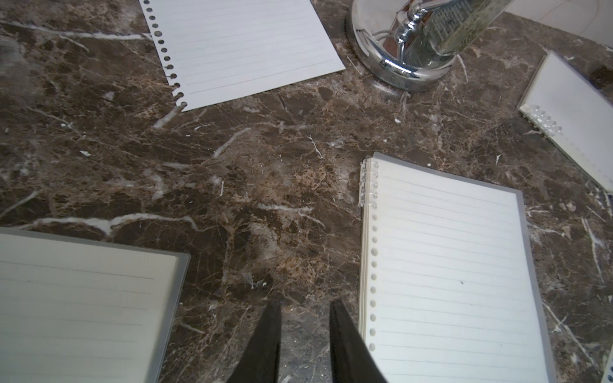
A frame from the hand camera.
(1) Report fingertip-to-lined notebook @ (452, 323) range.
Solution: 17.0 centimetres
